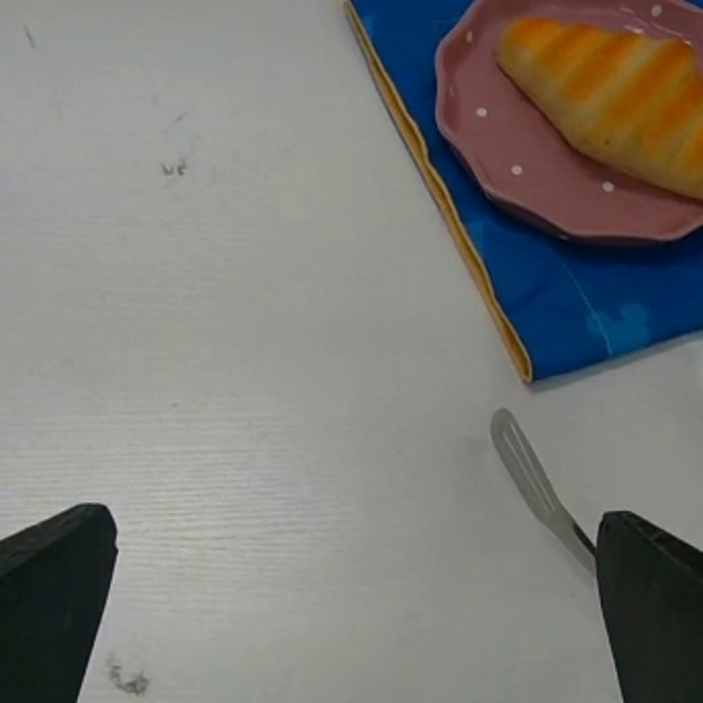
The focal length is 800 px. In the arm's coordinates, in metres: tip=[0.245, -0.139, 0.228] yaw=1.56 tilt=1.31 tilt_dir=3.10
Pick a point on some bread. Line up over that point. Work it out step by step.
Bread: at (626, 99)
Where the gripper would land: (320, 678)
Error right in the image ≈ 0.147 m
Error up in the image ≈ 0.281 m
Image right, in the arm's axes = (cos(yaw), sin(yaw)) = (cos(1.56), sin(1.56)) = (0.011, 1.000)
Image up, in the arm's axes = (-sin(yaw), cos(yaw)) = (-1.000, 0.011)
Move = error right · image right + error up · image up = 0.147 · (0.011, 1.000) + 0.281 · (-1.000, 0.011) = (-0.279, 0.150) m
Target = tip + move = (0.245, -0.139) + (-0.279, 0.150) = (-0.034, 0.011) m
Distance to move = √((-0.279)² + 0.150²) = 0.317 m
Lined up already (within 0.02 m)? 0.317 ≥ 0.02, so no
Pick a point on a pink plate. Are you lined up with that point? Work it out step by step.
Pink plate: at (503, 139)
Where the gripper would land: (320, 678)
Error right in the image ≈ 0.093 m
Error up in the image ≈ 0.288 m
Image right, in the arm's axes = (cos(yaw), sin(yaw)) = (cos(1.56), sin(1.56)) = (0.011, 1.000)
Image up, in the arm's axes = (-sin(yaw), cos(yaw)) = (-1.000, 0.011)
Move = error right · image right + error up · image up = 0.093 · (0.011, 1.000) + 0.288 · (-1.000, 0.011) = (-0.287, 0.096) m
Target = tip + move = (0.245, -0.139) + (-0.287, 0.096) = (-0.042, -0.043) m
Distance to move = √((-0.287)² + 0.096²) = 0.303 m
Lined up (within 0.02 m)? 0.303 ≥ 0.02, so no
